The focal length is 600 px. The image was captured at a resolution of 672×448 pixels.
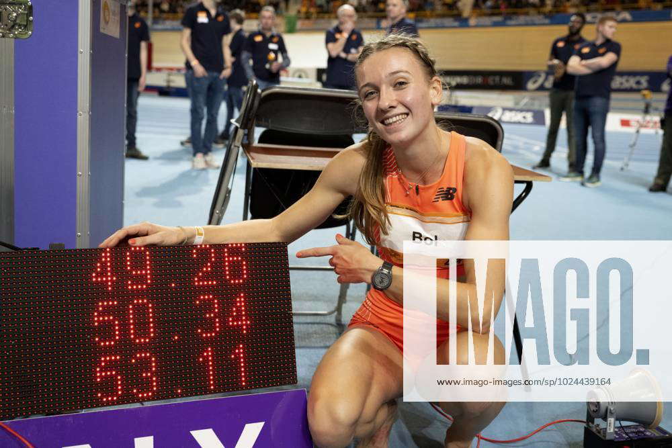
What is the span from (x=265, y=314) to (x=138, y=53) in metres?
6.83

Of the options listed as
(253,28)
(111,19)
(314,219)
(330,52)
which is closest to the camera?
(314,219)

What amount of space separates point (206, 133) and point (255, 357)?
5991 mm

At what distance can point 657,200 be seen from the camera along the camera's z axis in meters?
6.95

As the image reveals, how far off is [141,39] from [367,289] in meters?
5.63

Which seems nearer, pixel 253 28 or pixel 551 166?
pixel 551 166

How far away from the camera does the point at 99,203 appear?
8.80ft

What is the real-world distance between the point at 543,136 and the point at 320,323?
12.5 metres

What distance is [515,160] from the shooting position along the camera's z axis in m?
9.59

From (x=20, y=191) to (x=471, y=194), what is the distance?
1.80 m

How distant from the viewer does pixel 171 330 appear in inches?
58.0

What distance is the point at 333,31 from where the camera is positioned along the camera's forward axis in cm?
793

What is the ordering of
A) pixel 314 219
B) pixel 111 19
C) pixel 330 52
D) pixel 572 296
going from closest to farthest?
pixel 314 219 < pixel 111 19 < pixel 572 296 < pixel 330 52

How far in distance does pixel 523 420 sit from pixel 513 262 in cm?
181

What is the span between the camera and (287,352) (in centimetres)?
158

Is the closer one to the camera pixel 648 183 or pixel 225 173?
pixel 225 173

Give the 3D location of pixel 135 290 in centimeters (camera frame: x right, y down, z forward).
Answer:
(-48, 16, 145)

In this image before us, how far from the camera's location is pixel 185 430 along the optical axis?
147 centimetres

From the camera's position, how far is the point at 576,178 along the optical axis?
26.6ft

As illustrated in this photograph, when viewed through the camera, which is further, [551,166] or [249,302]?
[551,166]

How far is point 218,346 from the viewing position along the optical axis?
151 centimetres

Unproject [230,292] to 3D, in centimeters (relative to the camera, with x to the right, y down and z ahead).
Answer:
(-27, 17, 154)

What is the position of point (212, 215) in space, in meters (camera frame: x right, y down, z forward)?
(-0.55, -0.04, 2.69)
